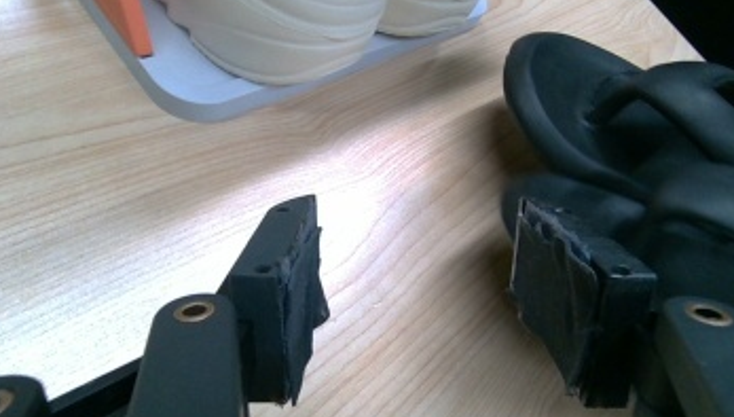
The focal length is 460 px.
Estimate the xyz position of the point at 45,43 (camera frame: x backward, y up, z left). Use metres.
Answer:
(-0.187, 0.066, 0.129)

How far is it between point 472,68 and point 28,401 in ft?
0.963

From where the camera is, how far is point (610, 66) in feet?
0.869

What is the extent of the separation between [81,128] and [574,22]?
1.258 ft

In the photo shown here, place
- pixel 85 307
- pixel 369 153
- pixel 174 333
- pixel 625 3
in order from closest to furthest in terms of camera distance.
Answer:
1. pixel 174 333
2. pixel 85 307
3. pixel 369 153
4. pixel 625 3

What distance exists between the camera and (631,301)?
0.072 m

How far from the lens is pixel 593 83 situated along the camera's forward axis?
0.252 m

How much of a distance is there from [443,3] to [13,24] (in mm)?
191

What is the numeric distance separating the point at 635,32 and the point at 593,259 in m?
0.461

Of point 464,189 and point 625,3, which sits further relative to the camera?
point 625,3

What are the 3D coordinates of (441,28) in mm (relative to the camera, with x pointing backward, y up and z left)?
(-258, 100, -41)

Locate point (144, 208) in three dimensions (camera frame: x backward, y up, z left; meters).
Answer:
(-0.172, 0.000, 0.083)

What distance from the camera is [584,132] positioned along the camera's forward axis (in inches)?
9.12

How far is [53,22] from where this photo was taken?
0.194 metres

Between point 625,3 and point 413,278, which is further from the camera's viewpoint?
point 625,3

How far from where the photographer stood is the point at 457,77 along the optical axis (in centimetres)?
29.1

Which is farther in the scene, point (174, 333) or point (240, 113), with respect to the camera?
point (240, 113)

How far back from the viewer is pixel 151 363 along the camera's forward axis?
0.195 feet

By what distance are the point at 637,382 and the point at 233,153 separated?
16.9 centimetres

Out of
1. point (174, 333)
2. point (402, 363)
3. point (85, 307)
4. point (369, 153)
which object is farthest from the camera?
point (369, 153)

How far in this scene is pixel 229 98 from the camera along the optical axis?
0.197 m

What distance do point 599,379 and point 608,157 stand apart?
173 millimetres

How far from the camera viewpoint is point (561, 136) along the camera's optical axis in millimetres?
219
